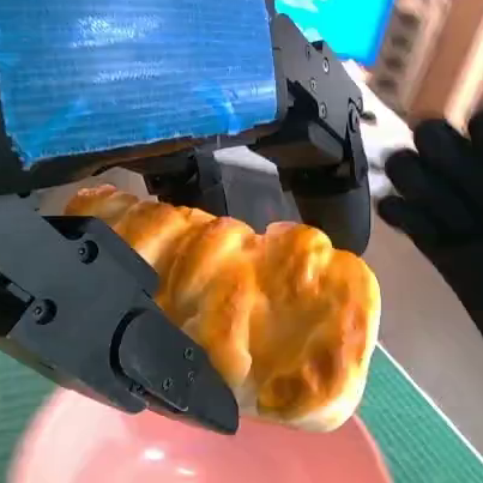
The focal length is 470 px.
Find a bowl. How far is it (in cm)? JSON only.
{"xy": [78, 440], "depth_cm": 26.0}
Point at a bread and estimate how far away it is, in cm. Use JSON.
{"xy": [281, 306], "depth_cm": 12.7}
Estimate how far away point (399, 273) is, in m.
2.111
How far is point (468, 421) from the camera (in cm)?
143.1
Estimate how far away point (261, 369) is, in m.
0.123
